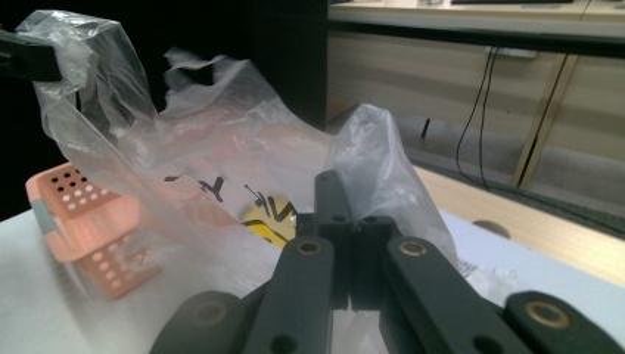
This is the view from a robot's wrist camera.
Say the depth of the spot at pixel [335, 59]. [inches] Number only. 67.6
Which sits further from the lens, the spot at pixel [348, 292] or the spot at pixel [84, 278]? spot at pixel [84, 278]
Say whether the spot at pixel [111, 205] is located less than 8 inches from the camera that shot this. No
